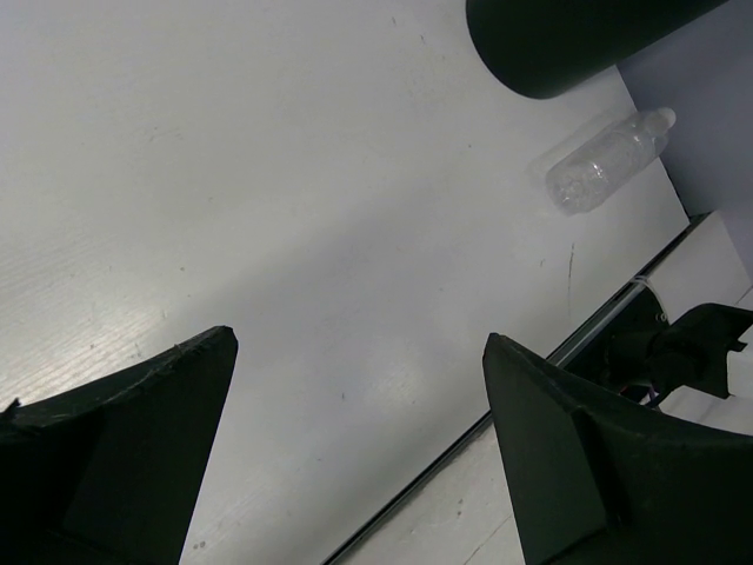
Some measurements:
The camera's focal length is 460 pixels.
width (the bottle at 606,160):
6.7 centimetres
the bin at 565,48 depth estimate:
45.2 centimetres
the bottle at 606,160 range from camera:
55.9 centimetres
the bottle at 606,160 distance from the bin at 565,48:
16.3 centimetres
